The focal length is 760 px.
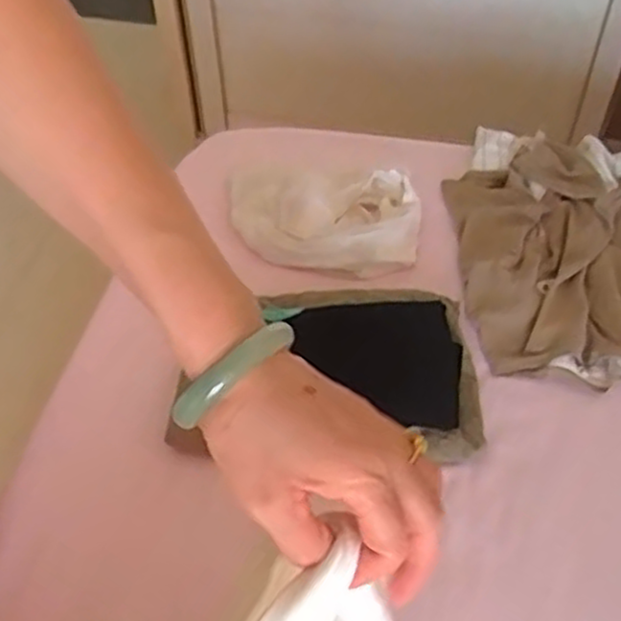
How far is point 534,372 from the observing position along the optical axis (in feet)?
2.530

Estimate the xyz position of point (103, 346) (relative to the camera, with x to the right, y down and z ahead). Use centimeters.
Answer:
(-22.5, 3.9, 83.1)

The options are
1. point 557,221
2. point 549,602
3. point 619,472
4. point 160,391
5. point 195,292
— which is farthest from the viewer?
point 557,221

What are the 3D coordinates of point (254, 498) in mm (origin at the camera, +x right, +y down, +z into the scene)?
(-24, 79, 319)

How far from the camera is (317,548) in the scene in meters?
0.333

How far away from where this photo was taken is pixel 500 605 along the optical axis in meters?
0.622

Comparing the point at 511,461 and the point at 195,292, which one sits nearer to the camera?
the point at 195,292

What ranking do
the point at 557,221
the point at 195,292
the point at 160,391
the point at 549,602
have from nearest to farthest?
the point at 195,292 < the point at 549,602 < the point at 160,391 < the point at 557,221

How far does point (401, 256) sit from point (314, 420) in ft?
1.822

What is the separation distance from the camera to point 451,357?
30.11 inches

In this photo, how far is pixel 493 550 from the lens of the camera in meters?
0.653

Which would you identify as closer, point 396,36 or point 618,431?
point 618,431

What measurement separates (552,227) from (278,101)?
0.794 metres

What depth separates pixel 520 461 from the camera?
0.716 meters

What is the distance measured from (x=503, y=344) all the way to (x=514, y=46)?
0.790 meters

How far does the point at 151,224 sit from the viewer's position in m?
0.328

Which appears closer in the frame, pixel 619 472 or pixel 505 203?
pixel 619 472

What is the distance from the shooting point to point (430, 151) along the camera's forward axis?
1.035m

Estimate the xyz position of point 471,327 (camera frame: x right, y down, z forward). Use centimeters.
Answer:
(17.0, 1.8, 80.2)

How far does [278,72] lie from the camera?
1518 mm

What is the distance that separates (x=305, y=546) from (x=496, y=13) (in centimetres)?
125.1

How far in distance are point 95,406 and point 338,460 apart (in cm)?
54.0

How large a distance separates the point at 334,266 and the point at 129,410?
0.893ft
